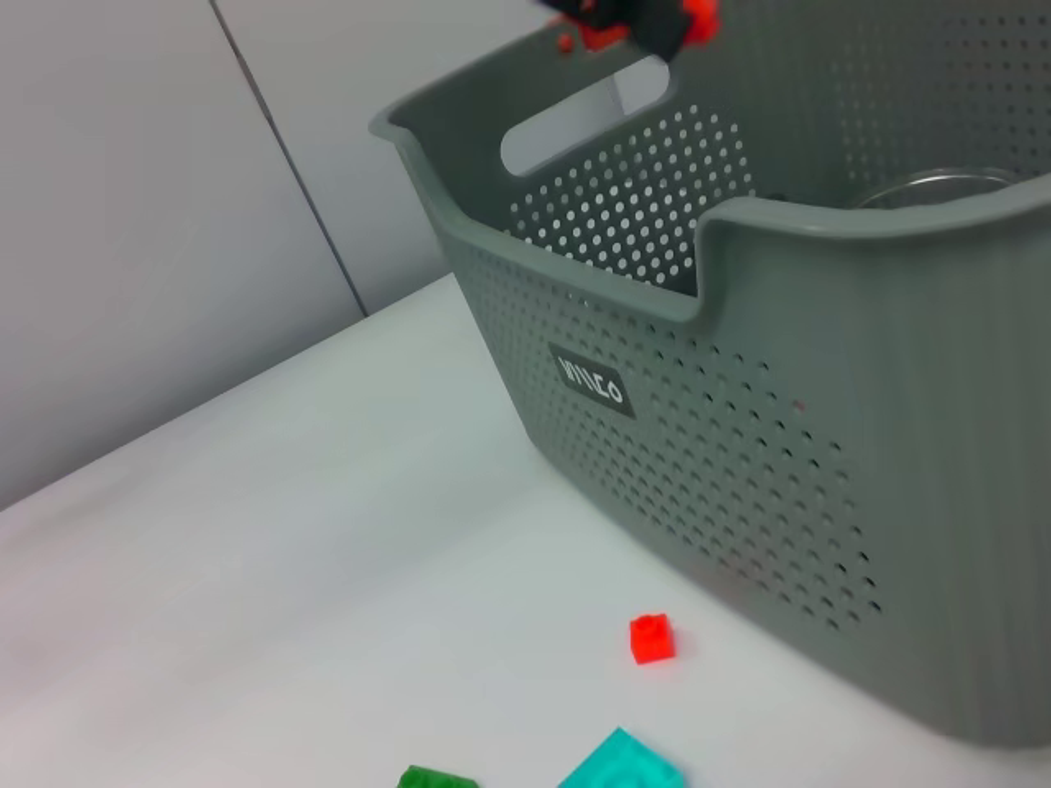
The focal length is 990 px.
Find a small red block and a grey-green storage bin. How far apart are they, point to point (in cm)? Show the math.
Small red block: at (651, 631), depth ≈ 39.2 cm
Grey-green storage bin: at (808, 409), depth ≈ 26.7 cm
Difference across the image ≈ 9.3 cm
Depth difference = 39.2 − 26.7 = 12.5 cm
Total distance = √(difference across the image² + depth difference²) = √(9.3² + 12.5²) = 15.6 cm
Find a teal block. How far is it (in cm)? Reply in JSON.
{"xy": [621, 762], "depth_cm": 34.7}
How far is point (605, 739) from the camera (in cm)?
36.9
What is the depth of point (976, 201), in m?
0.200
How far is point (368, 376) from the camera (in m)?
0.690
